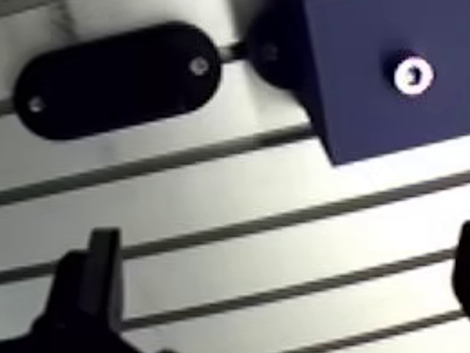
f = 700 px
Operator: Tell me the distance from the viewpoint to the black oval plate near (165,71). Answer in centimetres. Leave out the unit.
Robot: 33.2
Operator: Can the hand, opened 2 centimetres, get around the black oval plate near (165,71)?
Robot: No
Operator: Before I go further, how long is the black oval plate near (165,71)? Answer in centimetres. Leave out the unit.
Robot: 10.3
